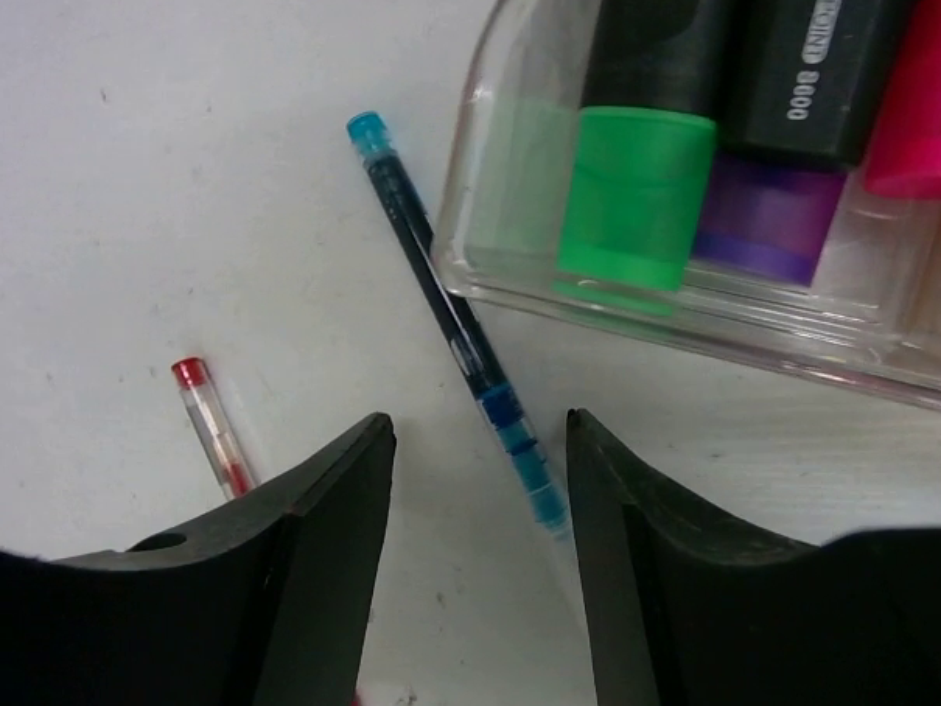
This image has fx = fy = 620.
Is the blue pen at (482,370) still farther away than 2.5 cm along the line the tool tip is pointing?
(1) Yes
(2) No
2
